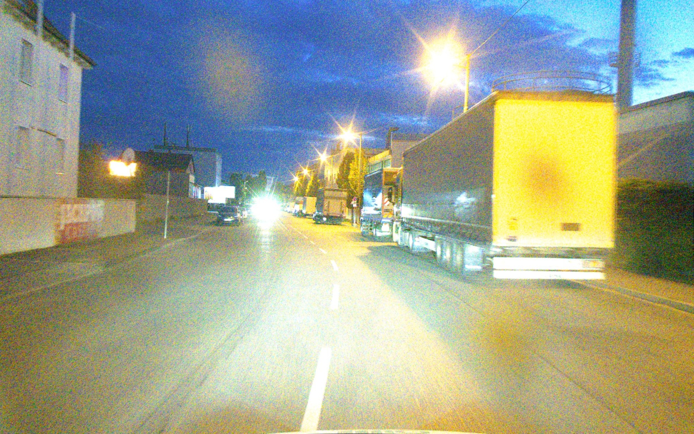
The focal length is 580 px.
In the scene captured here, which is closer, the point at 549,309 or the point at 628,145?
the point at 549,309

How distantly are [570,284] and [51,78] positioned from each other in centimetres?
2111

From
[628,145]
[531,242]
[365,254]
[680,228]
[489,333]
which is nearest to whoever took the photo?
[489,333]

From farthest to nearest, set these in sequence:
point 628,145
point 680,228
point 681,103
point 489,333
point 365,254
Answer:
point 365,254
point 628,145
point 681,103
point 680,228
point 489,333

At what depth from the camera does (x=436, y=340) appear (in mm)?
7098

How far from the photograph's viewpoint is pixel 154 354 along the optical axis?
245 inches

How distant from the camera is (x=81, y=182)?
28.5 metres

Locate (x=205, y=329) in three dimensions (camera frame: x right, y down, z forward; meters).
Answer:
(-1.91, 1.44, 7.59)

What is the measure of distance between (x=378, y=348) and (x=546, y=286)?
7168mm

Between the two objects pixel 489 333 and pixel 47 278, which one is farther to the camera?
pixel 47 278

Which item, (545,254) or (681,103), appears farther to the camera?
(681,103)

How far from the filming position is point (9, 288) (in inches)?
421

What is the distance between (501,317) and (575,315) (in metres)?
1.22

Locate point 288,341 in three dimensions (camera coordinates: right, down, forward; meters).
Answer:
(-0.75, 1.45, 6.91)

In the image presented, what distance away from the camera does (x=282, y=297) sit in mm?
10475

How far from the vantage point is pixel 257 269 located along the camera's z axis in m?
15.1

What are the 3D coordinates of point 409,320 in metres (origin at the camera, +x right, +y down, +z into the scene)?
(0.83, 1.48, 8.45)

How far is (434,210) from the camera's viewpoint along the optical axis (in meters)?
18.4

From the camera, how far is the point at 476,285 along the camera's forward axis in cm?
1253

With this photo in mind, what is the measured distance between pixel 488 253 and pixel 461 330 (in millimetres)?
5816

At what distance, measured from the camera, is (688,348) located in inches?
272

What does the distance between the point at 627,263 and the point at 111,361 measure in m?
14.2

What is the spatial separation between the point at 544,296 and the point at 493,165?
2.73 meters
